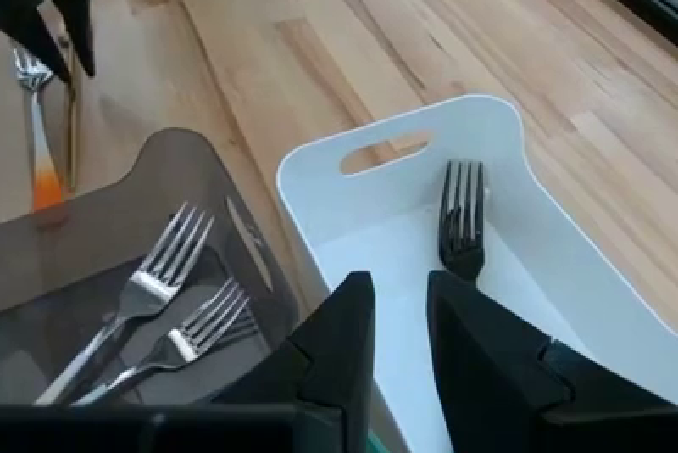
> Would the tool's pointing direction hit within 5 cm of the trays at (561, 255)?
no
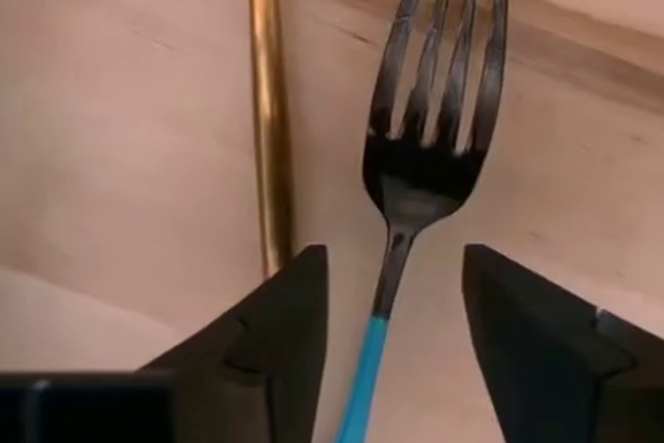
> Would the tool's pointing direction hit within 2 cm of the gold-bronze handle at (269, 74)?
no
